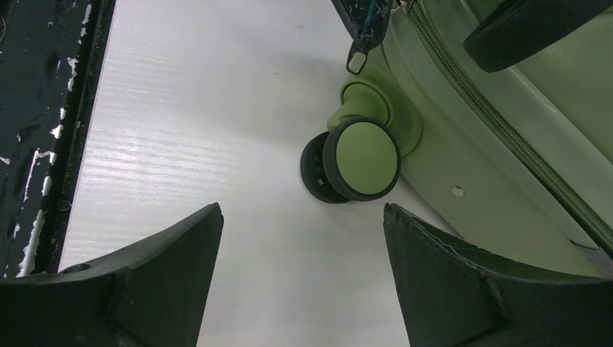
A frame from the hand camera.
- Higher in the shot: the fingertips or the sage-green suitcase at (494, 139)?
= the sage-green suitcase at (494, 139)
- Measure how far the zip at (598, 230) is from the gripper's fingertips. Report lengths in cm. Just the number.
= 15
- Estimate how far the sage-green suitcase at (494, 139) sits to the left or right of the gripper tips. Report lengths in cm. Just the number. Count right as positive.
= +10
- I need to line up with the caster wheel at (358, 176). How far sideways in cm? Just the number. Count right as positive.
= +3
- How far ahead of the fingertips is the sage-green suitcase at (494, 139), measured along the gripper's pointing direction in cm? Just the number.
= 3
